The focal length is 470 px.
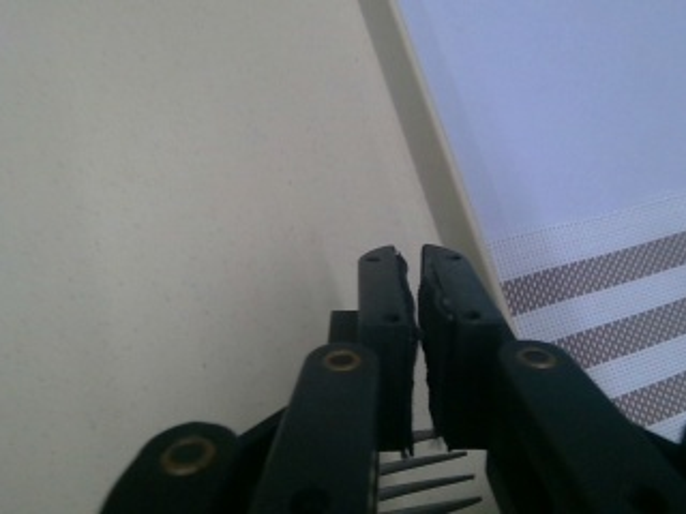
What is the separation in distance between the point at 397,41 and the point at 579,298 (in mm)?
105

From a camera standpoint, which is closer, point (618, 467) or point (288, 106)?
point (618, 467)

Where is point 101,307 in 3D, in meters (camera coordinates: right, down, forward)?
(-0.064, 0.013, 0.127)

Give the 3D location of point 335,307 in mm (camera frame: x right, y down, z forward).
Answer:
(-2, 15, 136)

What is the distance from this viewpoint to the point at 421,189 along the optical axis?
0.150 metres

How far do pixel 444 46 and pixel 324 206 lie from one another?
0.083m

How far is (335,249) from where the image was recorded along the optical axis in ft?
0.464

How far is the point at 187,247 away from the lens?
13.5cm

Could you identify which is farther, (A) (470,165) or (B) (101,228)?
(A) (470,165)

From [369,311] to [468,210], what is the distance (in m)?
0.073

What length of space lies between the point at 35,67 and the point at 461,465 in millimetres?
165

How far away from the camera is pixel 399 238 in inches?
5.72

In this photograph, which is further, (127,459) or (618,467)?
(127,459)

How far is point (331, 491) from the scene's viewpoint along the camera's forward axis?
0.155 ft

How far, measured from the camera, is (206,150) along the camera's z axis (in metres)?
0.144

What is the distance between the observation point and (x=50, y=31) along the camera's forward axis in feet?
0.481

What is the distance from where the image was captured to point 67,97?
14.2cm

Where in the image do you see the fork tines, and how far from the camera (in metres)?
(429,482), 0.108 metres
